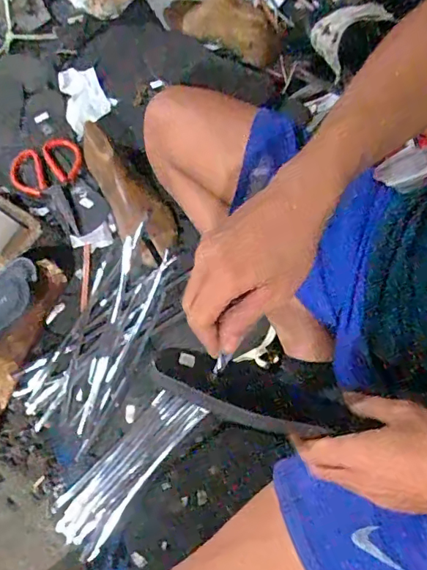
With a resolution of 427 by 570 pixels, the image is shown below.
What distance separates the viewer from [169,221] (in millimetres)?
713

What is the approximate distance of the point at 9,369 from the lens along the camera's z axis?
610mm

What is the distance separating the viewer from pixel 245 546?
0.465 metres

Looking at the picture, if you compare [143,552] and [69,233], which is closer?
[143,552]

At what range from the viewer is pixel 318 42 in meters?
0.827

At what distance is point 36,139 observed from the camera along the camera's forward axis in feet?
2.754

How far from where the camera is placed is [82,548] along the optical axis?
0.572m

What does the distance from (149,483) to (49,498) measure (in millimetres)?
134

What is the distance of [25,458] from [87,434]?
0.305ft

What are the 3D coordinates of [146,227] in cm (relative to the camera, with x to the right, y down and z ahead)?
(-9.6, -8.0, 69.9)

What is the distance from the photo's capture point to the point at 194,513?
22.84 inches

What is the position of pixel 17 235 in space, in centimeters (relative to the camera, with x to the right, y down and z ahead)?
(-27.1, -6.7, 66.8)

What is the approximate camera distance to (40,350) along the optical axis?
0.657 meters

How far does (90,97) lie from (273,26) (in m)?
0.347

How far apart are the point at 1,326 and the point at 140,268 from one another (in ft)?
0.673

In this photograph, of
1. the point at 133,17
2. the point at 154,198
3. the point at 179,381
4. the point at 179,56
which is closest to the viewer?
the point at 179,381

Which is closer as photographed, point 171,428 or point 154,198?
point 171,428

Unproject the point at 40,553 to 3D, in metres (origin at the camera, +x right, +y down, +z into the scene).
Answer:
(-0.218, 0.338, 0.582)

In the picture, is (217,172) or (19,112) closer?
(217,172)

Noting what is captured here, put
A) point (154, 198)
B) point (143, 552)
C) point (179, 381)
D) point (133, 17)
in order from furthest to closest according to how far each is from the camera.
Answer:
point (133, 17)
point (154, 198)
point (179, 381)
point (143, 552)

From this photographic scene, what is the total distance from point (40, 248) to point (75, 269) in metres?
0.056

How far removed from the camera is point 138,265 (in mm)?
695

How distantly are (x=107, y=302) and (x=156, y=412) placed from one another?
17.0 cm
